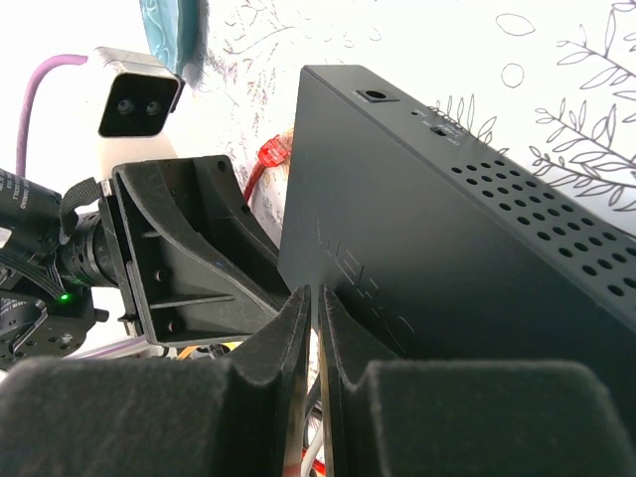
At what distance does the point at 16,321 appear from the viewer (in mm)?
265

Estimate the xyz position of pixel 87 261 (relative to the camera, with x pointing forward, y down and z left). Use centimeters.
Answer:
(24.9, 1.2, 14.8)

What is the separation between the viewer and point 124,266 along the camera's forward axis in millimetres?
213

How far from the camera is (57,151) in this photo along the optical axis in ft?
1.742

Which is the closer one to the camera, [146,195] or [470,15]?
[470,15]

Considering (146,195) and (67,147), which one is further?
(67,147)

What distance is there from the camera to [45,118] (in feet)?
1.648

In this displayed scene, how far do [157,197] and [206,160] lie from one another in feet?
0.166

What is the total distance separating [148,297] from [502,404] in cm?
20.3

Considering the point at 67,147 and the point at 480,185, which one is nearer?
the point at 480,185

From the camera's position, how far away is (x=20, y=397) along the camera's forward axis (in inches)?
1.26

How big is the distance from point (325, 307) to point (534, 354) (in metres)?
0.063

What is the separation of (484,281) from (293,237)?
0.326 ft

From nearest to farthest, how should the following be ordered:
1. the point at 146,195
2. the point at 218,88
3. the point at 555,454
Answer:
the point at 555,454, the point at 146,195, the point at 218,88

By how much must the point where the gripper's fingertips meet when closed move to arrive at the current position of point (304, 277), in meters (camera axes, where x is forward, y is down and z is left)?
(0.020, -0.004, 0.005)

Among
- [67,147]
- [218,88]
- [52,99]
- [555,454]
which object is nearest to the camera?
[555,454]

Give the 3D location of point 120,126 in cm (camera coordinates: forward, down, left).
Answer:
(21.7, -6.5, 11.1)

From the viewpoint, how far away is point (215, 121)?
0.341 meters

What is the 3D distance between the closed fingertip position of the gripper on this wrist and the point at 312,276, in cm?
1.4

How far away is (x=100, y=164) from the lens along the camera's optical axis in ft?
0.692

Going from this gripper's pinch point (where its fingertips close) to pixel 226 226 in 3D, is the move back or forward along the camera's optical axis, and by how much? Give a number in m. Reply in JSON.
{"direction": "forward", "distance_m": 0.085}

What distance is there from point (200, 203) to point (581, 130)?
20.4cm

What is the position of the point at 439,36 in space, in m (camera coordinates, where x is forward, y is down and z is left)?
(0.112, -0.060, -0.035)

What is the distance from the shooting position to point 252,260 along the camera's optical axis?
0.746 ft

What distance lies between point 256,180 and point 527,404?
0.251 metres

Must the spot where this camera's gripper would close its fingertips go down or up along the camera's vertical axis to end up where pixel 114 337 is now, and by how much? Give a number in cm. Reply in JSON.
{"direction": "down", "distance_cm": 17.0}

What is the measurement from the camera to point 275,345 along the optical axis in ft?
0.290
